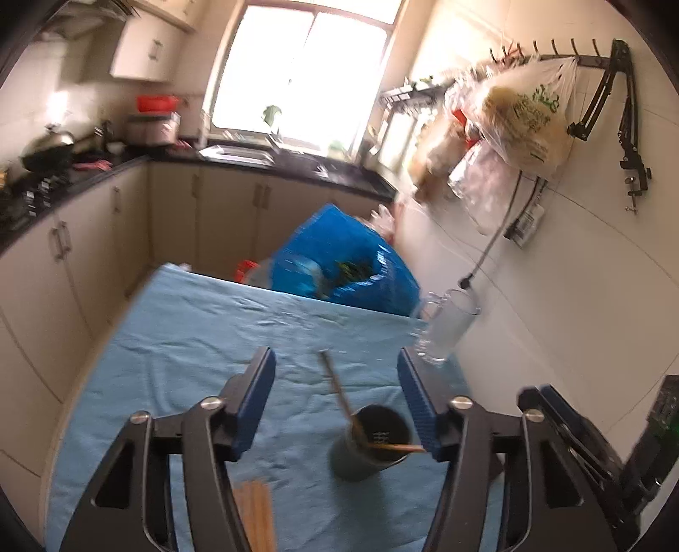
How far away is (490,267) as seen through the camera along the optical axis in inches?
25.08

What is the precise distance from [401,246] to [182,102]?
1.828 metres

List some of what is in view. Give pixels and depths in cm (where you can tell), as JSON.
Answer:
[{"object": "blue plastic bag", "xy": [343, 265], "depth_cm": 87.1}, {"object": "dark round utensil holder", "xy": [369, 444], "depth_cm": 26.0}, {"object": "clear glass mug", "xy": [446, 329]}]

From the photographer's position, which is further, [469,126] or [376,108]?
[376,108]

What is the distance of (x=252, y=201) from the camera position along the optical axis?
1.329 m

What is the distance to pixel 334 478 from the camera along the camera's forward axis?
28.1cm

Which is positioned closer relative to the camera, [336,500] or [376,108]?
[336,500]

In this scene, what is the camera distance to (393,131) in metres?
1.450

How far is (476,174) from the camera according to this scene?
0.572 meters

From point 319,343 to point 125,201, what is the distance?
1.275 meters

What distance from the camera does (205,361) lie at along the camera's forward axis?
14.54 inches

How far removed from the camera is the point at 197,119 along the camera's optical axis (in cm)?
140.9

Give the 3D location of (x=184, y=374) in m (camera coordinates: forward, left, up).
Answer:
(0.335, 0.236, -0.138)

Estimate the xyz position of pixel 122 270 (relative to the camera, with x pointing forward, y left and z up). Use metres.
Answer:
(1.078, 1.190, 0.075)

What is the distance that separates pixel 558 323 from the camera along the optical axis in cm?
39.8

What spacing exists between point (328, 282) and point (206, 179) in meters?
0.963

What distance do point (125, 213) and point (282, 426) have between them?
4.436 feet

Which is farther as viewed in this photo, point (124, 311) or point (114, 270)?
point (124, 311)
